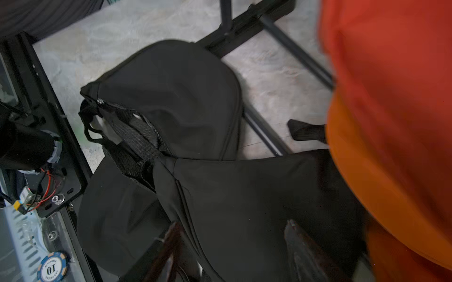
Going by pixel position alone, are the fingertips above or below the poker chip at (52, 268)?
The fingertips appear above the poker chip at (52, 268) in the photo.
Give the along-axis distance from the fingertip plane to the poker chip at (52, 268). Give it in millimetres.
Still 59 millimetres.
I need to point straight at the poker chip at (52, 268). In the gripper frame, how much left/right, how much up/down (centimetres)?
To center the poker chip at (52, 268) on the tool axis, the gripper moves 25.2 centimetres to the left and 16.4 centimetres down.
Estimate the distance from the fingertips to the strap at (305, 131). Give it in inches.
The fingertips are 8.9 inches from the strap at (305, 131).
